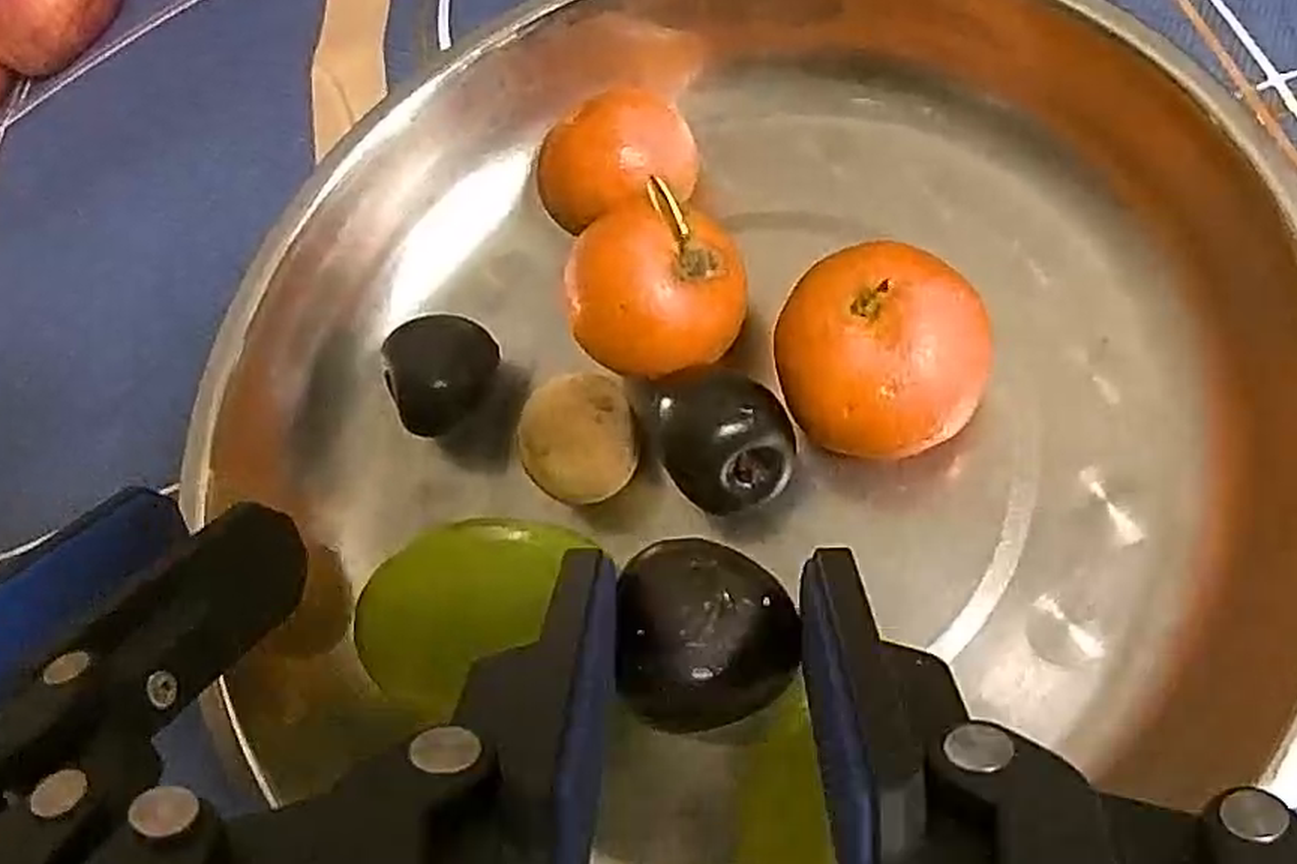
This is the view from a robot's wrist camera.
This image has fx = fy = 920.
Prompt: In the real world, how wide is the small brown fruit at <578, 440>, in centimetres? Just the number.
Response: 2.4

Prompt: Which of the small brown fruit at <578, 440> and the dark plum at <705, 632> is the camera farther from?
Response: small brown fruit

